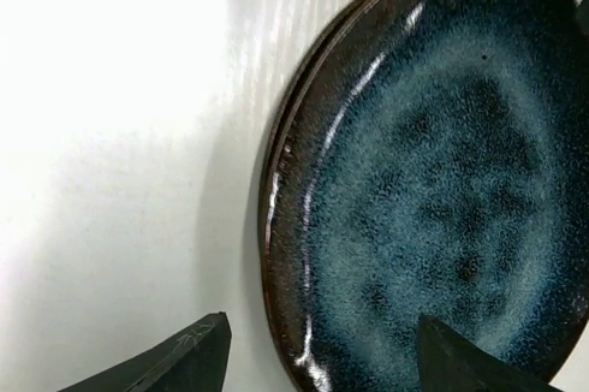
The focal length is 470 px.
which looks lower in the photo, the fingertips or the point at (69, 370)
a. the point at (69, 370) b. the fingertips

a.

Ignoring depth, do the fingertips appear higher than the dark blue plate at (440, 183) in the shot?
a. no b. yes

a.

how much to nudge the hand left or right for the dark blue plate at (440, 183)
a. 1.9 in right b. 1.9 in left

a.

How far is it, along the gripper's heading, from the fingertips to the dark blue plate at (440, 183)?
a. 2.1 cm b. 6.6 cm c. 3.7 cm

b.

